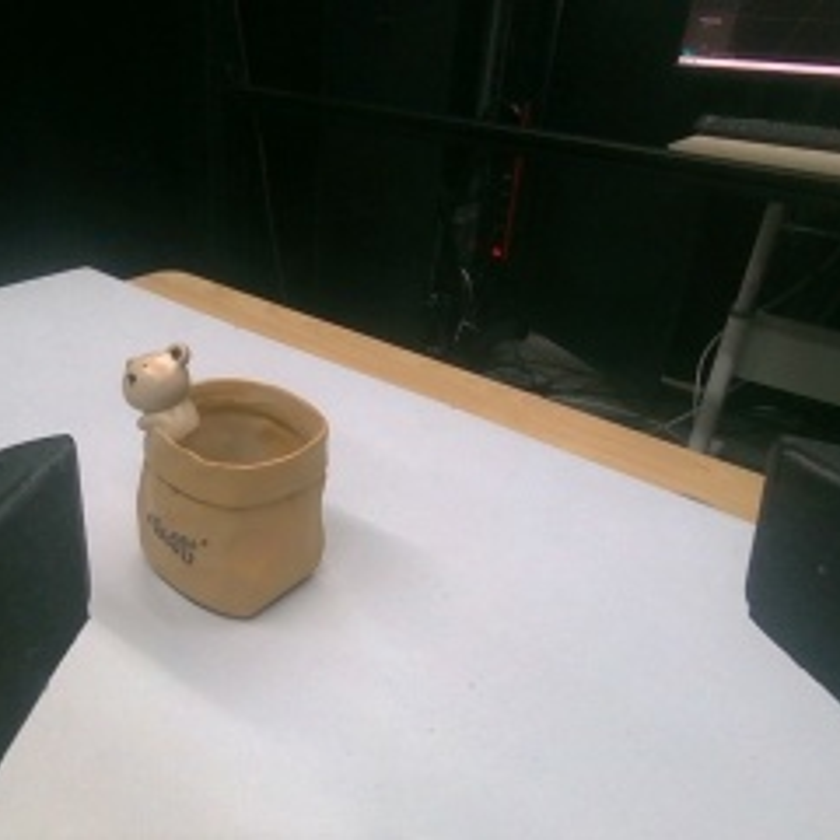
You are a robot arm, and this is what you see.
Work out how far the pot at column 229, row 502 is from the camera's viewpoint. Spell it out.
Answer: Twenty-nine centimetres.
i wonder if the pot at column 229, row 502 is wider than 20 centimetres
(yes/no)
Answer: No.
